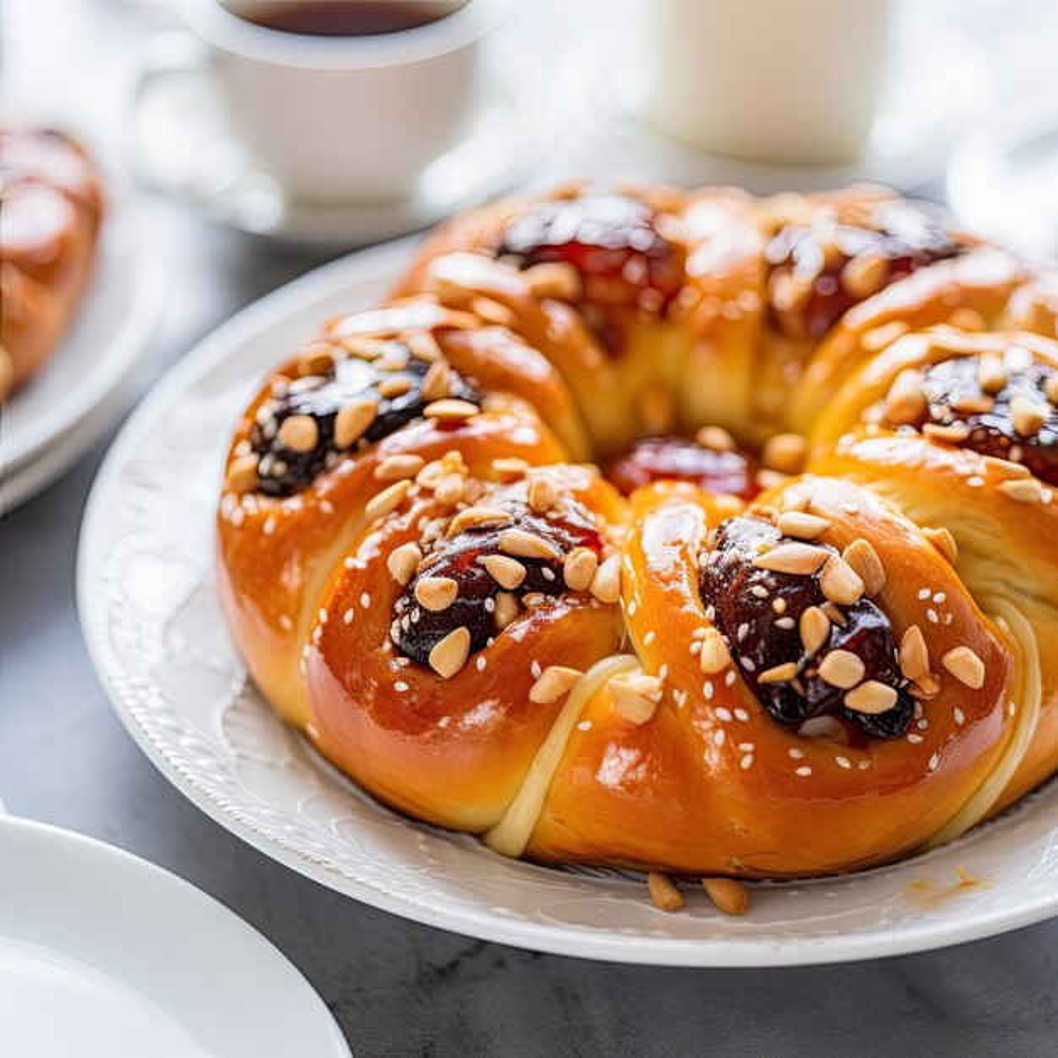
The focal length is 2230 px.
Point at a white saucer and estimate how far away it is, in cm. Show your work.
Location: (889, 158)
Opposite edges: (555, 120), (987, 107)
Size in pixels = sqrt((987 - 555)^2 + (120 - 107)^2) = 432 px
Real size: about 15.5 cm
Depth = focal length * real size / size in pixels = 2230 * 15.5 / 432 = 80.0 cm
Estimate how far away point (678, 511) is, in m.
0.571
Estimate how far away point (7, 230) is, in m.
0.694
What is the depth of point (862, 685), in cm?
53.6
